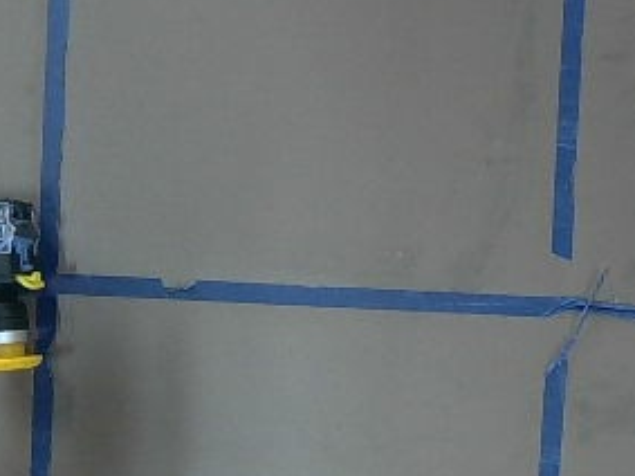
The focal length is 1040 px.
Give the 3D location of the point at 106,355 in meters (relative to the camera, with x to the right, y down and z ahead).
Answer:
(-0.099, 0.056, 0.513)

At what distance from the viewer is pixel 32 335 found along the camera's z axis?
0.504 m

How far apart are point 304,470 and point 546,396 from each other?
0.121 meters

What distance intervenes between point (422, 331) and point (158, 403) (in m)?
0.131

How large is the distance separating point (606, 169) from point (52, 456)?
298 millimetres

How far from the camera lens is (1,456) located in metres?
0.521

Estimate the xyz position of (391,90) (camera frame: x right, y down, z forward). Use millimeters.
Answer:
(35, -69, 491)

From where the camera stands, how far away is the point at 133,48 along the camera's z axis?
507 mm

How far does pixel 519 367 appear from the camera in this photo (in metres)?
0.485

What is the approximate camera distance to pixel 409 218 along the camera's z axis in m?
0.491

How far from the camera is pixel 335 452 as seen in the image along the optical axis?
49.8cm

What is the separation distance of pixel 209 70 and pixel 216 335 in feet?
0.410

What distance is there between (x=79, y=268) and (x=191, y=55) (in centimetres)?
11.4

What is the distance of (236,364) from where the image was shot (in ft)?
1.654

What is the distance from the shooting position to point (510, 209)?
1.590 feet

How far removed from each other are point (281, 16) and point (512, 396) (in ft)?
0.686

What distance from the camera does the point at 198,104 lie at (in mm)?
504

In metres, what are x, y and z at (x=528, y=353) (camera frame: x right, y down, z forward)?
(0.100, 0.055, 0.485)
